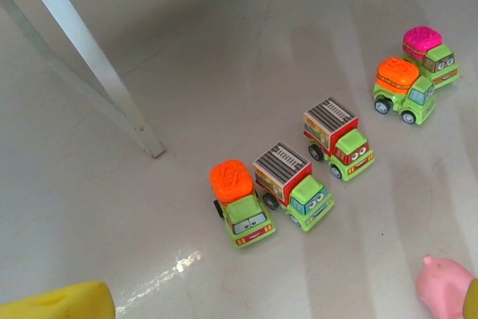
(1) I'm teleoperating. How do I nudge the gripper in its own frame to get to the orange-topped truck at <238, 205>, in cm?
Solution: left 2.9 centimetres / down 4.3 centimetres / forward 11.6 centimetres
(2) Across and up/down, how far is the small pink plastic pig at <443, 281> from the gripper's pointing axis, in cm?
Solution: right 8.3 centimetres / down 6.1 centimetres
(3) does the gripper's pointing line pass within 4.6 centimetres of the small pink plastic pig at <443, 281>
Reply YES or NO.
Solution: NO
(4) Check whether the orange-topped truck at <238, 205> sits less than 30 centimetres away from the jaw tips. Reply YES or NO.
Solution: YES
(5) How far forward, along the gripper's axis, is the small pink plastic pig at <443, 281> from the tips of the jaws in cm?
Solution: 7.0 centimetres
